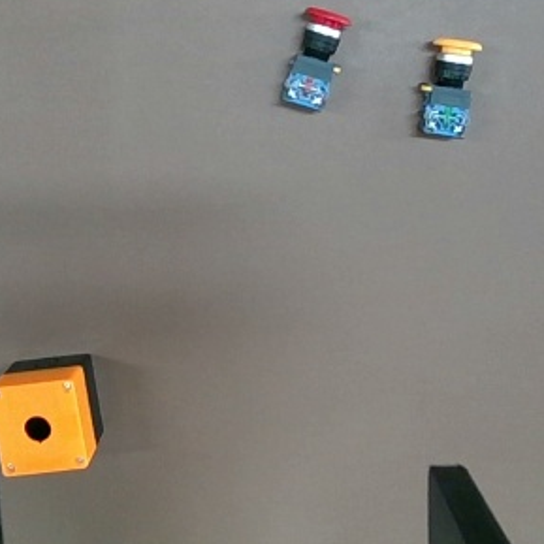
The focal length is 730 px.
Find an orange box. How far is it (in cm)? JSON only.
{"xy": [46, 418], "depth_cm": 58.9}
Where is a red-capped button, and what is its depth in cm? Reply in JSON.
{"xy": [315, 14], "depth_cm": 57.3}
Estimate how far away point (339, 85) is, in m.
0.60
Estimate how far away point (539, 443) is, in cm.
65.0
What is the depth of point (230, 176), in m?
0.61
